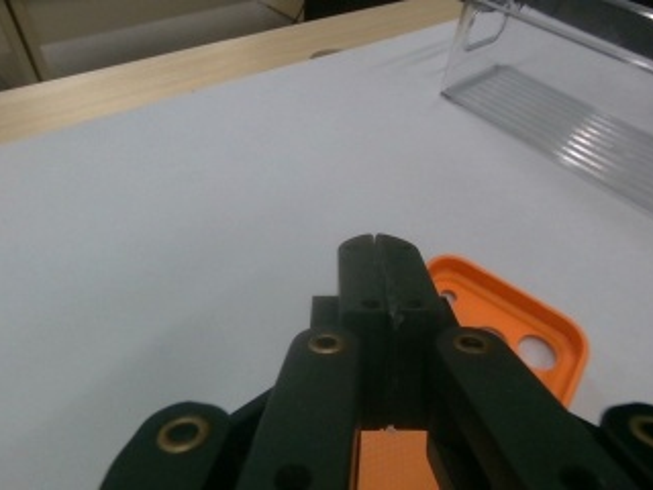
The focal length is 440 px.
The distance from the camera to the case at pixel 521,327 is 195 millimeters.
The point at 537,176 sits 279 millimeters from the camera.
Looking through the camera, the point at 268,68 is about 375 millimeters away.
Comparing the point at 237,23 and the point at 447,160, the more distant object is the point at 237,23.
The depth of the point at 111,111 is 319 millimeters.
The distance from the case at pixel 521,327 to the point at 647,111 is 231 millimeters.
